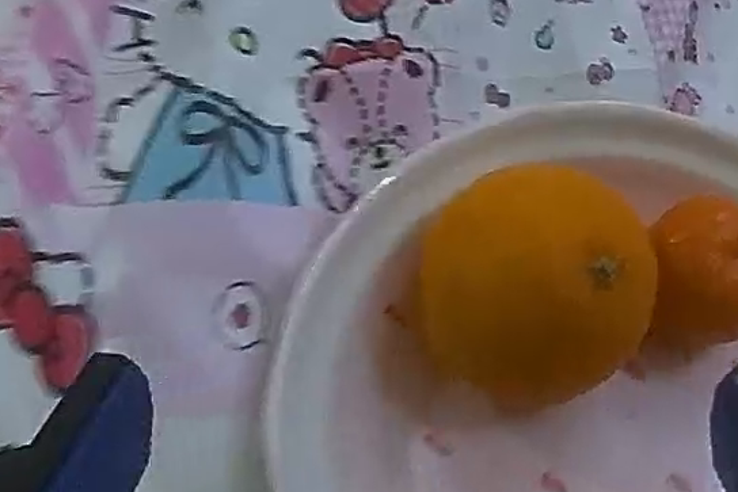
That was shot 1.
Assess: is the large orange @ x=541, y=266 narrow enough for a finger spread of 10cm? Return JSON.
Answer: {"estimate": true}
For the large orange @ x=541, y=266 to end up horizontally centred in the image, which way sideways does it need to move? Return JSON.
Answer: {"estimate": "left"}
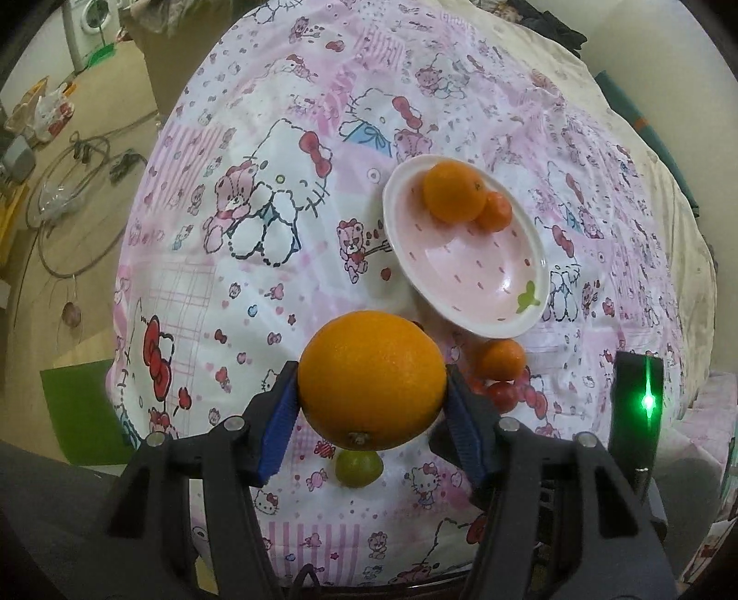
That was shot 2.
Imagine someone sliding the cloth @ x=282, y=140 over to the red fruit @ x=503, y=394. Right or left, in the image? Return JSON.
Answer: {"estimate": "right"}
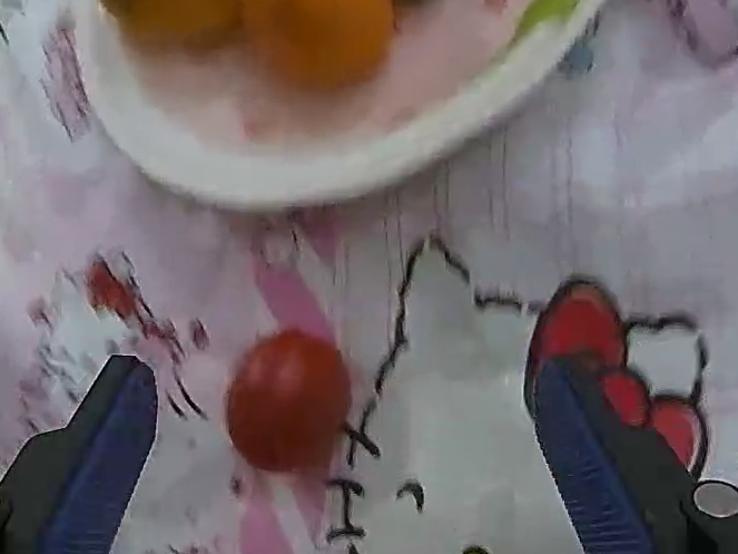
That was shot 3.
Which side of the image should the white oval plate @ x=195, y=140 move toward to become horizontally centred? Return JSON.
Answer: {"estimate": "right"}
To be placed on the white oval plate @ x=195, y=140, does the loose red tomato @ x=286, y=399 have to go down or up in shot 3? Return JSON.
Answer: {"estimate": "up"}
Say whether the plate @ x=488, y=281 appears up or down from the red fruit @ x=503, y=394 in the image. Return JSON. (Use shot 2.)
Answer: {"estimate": "up"}
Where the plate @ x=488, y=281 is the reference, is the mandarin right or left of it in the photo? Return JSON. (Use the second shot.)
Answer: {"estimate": "left"}
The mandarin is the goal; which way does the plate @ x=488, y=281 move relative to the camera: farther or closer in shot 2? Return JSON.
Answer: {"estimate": "closer"}
